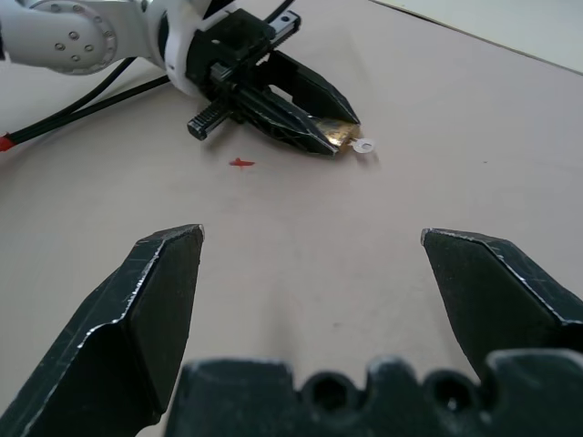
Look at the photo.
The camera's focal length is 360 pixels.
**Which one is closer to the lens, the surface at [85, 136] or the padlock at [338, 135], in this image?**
The padlock at [338, 135].

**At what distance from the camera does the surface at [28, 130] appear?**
About 25.2 centimetres.

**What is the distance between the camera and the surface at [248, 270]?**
About 17.9 centimetres.

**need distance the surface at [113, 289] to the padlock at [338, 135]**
About 17.9 centimetres.

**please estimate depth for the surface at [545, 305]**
About 6.0 centimetres.

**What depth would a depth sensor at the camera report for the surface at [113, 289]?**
About 6.3 centimetres.

